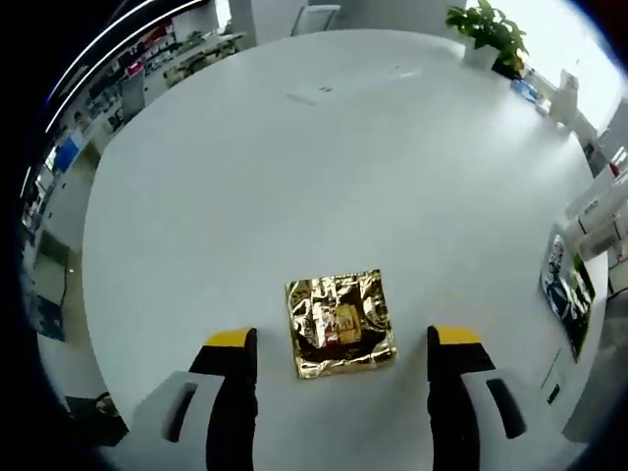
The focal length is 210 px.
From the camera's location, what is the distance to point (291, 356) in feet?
0.37

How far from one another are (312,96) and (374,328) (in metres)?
0.28

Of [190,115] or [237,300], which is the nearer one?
[237,300]

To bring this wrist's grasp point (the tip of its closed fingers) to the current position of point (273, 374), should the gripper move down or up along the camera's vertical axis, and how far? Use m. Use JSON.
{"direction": "down", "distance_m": 0.034}

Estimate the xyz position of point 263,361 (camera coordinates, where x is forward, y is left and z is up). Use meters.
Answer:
(0.111, 0.046, -0.077)

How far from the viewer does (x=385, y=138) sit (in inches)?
7.46

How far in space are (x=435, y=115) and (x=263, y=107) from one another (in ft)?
0.75

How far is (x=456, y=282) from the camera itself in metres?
0.13

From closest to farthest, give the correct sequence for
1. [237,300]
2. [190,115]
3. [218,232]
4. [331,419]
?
[331,419]
[237,300]
[218,232]
[190,115]

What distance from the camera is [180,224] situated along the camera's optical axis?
152 mm

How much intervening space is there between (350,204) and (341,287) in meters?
0.06

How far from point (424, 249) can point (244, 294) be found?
0.13 metres

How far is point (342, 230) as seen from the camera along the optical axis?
0.15 metres

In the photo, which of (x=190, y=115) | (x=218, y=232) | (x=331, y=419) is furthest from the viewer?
(x=190, y=115)

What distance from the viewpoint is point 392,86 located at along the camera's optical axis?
0.25 meters

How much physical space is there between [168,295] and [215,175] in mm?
122

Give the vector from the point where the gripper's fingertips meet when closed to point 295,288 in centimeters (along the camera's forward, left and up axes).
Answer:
(0.7, 2.3, 1.9)

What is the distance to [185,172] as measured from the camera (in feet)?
0.59

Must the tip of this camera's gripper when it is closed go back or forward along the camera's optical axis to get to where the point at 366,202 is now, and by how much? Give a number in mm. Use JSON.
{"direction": "forward", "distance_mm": 33}

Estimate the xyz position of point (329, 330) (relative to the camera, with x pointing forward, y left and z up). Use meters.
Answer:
(0.120, 0.003, -0.055)

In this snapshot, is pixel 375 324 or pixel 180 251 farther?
pixel 180 251

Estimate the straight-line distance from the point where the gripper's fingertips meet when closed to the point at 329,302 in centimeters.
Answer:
1.2

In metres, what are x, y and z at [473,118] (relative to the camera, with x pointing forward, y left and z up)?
(0.226, -0.215, 0.190)

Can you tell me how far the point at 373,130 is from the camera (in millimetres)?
195

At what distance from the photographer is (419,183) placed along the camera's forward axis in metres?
0.17

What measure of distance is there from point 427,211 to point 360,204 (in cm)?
5.5
